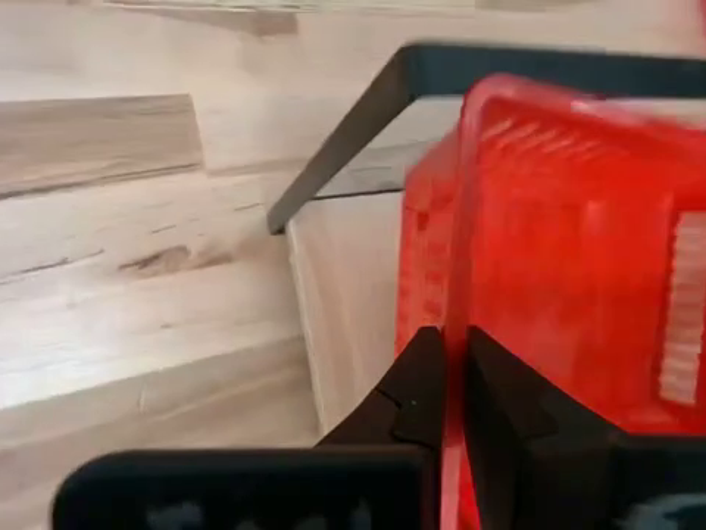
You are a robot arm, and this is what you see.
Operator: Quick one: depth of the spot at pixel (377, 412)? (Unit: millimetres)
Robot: approx. 67 mm
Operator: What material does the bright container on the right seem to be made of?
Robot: It seems to be made of plastic.
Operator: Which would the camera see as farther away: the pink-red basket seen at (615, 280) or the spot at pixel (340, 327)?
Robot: the spot at pixel (340, 327)
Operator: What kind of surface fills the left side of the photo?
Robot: A light wood-grain surface with darker streaks and knots fills the left side.
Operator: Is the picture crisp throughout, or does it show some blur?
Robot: It shows some blur, so the details look soft.
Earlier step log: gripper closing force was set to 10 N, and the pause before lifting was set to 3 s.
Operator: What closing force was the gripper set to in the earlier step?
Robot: 10 N
